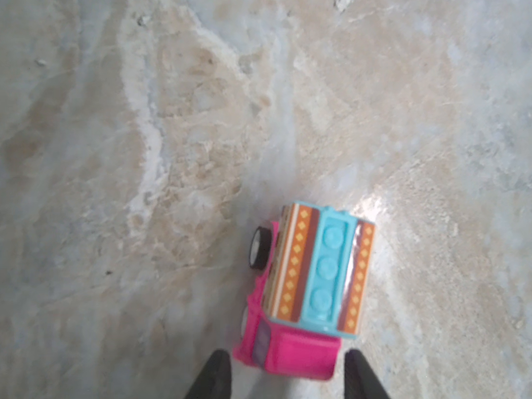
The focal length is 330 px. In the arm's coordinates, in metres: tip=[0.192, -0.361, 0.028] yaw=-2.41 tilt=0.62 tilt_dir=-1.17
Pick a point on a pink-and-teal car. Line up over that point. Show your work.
Pink-and-teal car: pixel (309, 254)
Going straight down, the gripper lands at: (283, 369)
Error right in the image: about 0.003 m
Error up in the image: about 0.032 m
Image right, in the arm's axes = (cos(yaw), sin(yaw)) = (cos(-2.41), sin(-2.41)) = (-0.744, -0.668)
Image up, in the arm's axes = (-sin(yaw), cos(yaw)) = (0.668, -0.744)
Move = error right * image right + error up * image up = 0.003 * (-0.744, -0.668) + 0.032 * (0.668, -0.744) = (0.019, -0.026) m
Goal = tip + move = (0.192, -0.361) + (0.019, -0.026) = (0.211, -0.387) m
Distance to move = sqrt(0.019^2 + (-0.026)^2) = 0.032 m
Lined up before the move (within 0.02 m)? 0.032 >= 0.02, so no
